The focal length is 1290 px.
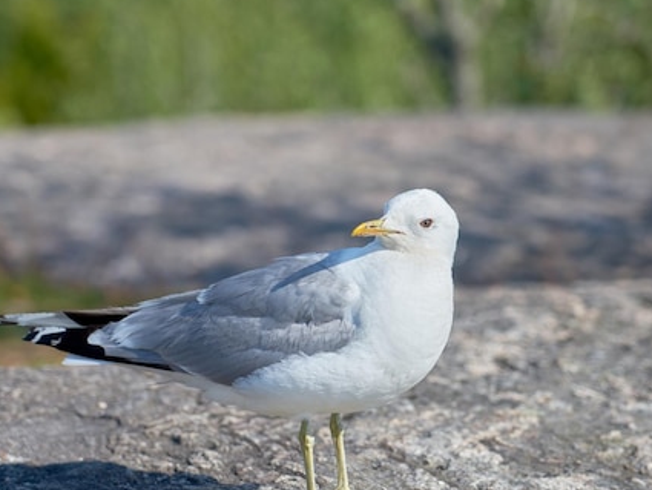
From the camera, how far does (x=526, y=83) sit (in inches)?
691

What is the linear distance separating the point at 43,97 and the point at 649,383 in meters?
11.6

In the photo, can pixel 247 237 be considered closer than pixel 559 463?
No

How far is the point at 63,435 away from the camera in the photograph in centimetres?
421

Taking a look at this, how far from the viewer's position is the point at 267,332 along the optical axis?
3.52 m

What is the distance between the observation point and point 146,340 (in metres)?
3.63

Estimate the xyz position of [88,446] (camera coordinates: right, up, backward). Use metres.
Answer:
(-0.75, -0.64, -4.13)

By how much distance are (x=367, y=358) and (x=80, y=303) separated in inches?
183

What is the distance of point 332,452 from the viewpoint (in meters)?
4.21

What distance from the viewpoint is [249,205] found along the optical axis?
909cm

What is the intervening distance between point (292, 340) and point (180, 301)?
0.51 meters

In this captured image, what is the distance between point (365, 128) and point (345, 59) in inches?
254

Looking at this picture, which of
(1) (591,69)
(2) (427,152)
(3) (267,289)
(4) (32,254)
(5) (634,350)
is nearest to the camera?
(3) (267,289)

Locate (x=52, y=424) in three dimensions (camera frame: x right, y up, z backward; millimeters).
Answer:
(-898, -591, -4297)

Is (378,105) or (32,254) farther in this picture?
(378,105)

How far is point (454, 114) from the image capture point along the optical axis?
38.2 feet

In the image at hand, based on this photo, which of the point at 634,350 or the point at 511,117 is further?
the point at 511,117

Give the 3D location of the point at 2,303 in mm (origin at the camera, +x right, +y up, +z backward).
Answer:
(-1924, -347, -7780)

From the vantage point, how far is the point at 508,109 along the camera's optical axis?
40.6 feet

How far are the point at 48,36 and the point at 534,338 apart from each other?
10.9m

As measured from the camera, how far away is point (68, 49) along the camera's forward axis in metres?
15.3

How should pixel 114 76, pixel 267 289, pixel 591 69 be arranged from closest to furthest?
1. pixel 267 289
2. pixel 114 76
3. pixel 591 69

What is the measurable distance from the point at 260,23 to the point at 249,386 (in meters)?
13.8
